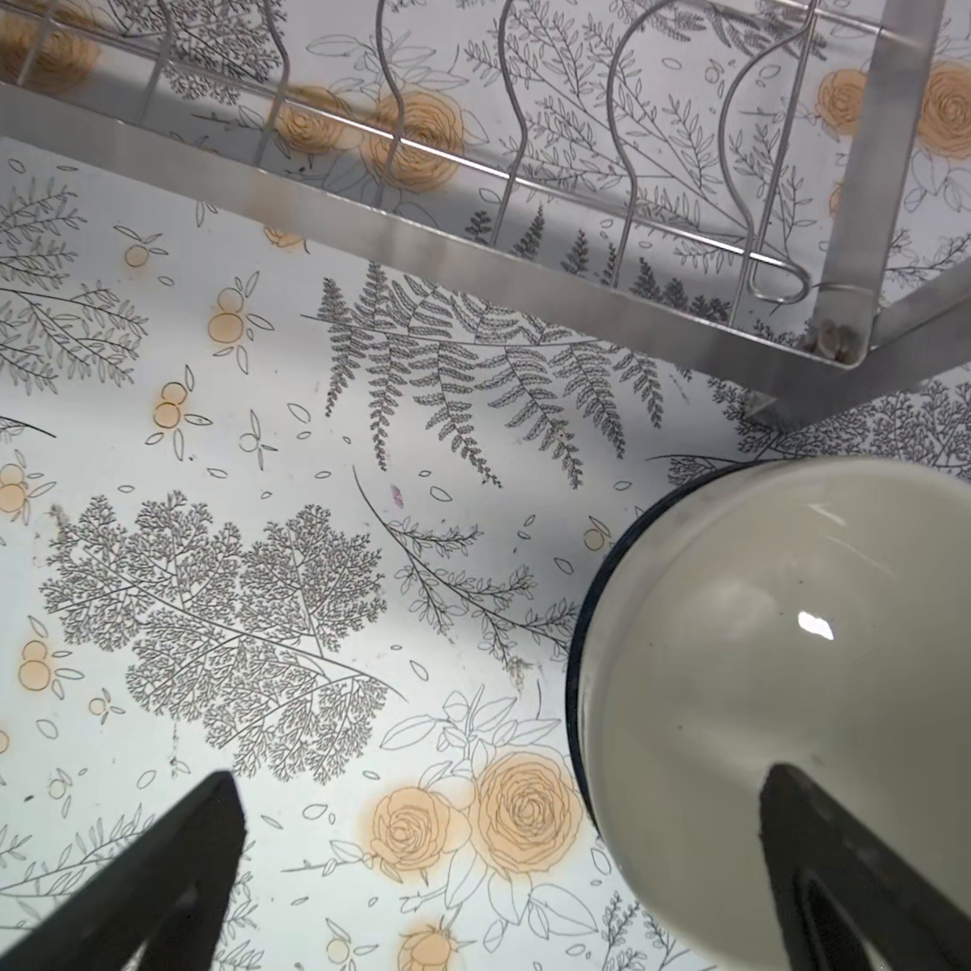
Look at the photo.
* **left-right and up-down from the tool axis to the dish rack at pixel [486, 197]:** left 0.6 cm, up 8.9 cm
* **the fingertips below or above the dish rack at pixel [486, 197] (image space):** below
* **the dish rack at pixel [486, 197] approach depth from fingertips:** 17.3 cm
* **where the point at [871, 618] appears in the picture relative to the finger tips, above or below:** above
